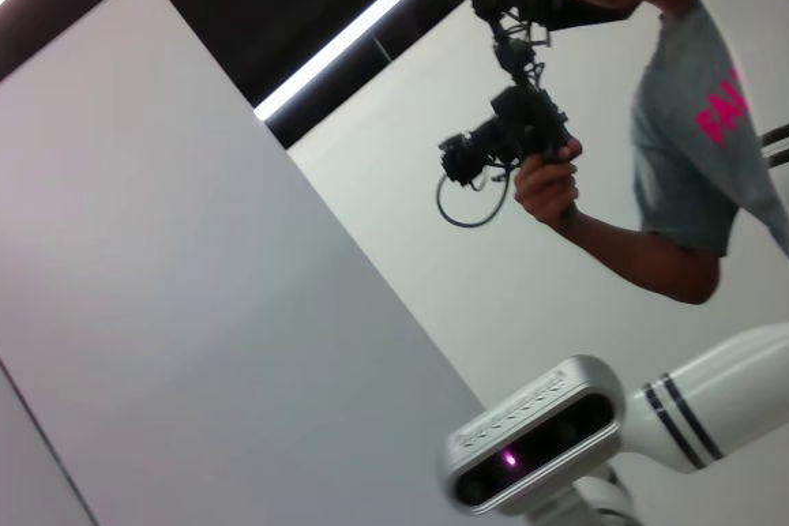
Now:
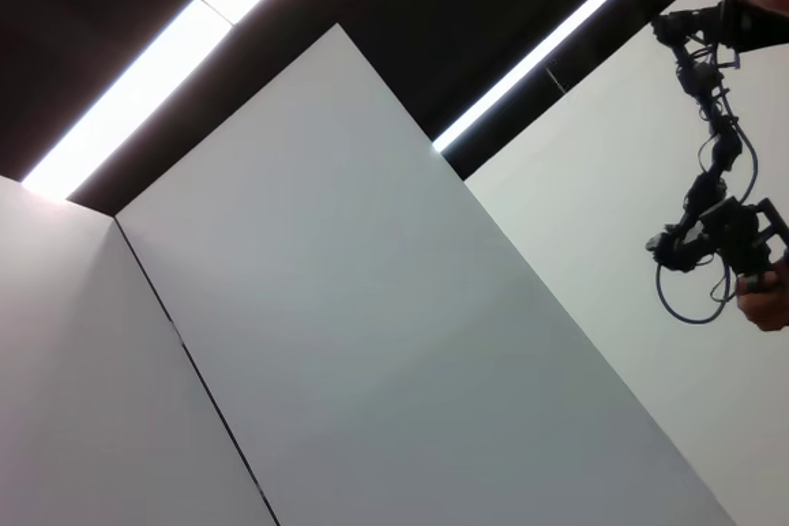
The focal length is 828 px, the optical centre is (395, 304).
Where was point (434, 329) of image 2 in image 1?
[251, 298]
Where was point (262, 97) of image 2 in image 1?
[59, 44]
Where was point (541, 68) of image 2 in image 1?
[368, 37]
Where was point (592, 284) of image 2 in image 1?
[415, 253]
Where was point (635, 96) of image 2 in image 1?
[456, 69]
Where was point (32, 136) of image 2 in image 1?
out of view
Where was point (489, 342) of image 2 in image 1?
[308, 312]
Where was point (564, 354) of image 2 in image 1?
[382, 323]
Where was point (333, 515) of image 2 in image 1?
[142, 494]
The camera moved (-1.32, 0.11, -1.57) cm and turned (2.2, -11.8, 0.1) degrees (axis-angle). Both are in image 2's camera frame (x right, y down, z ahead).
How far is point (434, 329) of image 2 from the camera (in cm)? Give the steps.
Same point in image 1: (251, 298)
Lens distortion: small
Without the rotation = (251, 298) rotated by (-2.2, 11.8, -0.1) degrees = (423, 330)
Shift in x = 423 − 434 = -11 px
Pixels from centre = 423 − 395 = 28 px
Depth = (focal length × move right − pixels from centre × move ahead) / shift = (828 × (-1.32) − 28 × (-1.57)) / (-11) = (-1092.96 − (-43.96)) / (-11) = -1049 / (-11) = 95.4 cm
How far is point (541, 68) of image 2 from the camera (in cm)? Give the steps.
Same point in image 1: (368, 37)
Lens distortion: small
Without the rotation = (368, 37) rotated by (-2.2, 11.8, -0.1) degrees = (539, 68)
Shift in x = 539 − 541 = -2 px, too small to triangulate
Estimated depth ≈ 387.7 cm
